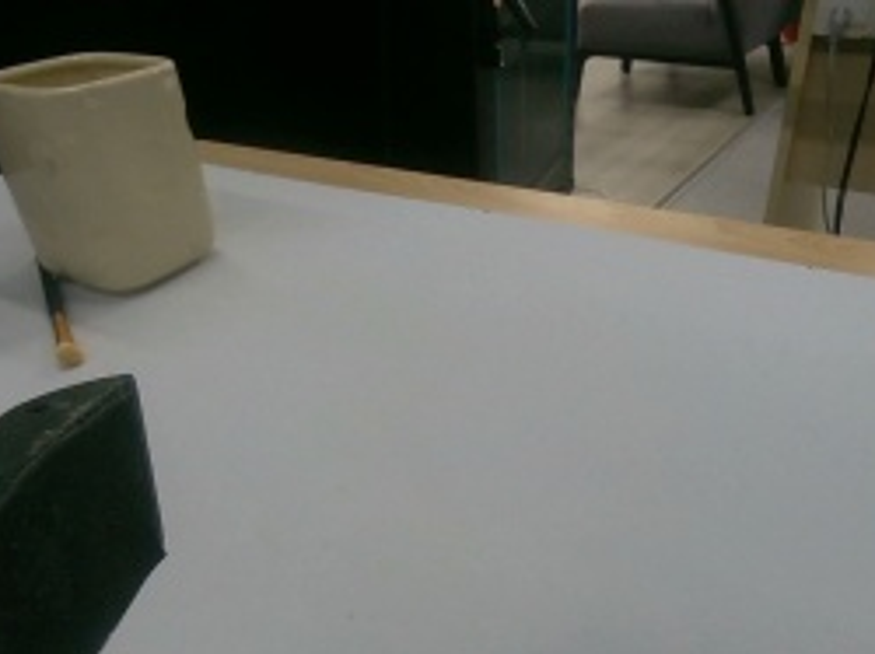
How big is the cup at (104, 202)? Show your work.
Actual span ≈ 13.4 cm
Endpoints: (66, 57), (128, 290)
Span in the image = sqrt((128 - 66)^2 + (290 - 57)^2) = 241 px
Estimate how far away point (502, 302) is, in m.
0.393
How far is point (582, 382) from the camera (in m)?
0.329
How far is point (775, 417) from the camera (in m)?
0.301
